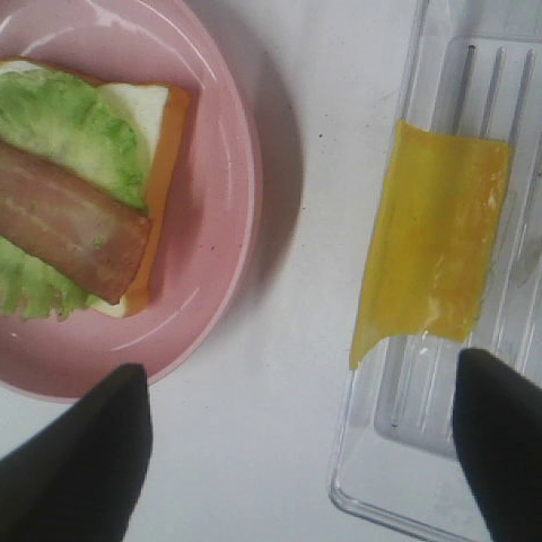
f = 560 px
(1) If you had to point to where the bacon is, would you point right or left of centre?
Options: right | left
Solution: left
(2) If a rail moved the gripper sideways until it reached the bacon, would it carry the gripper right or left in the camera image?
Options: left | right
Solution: left
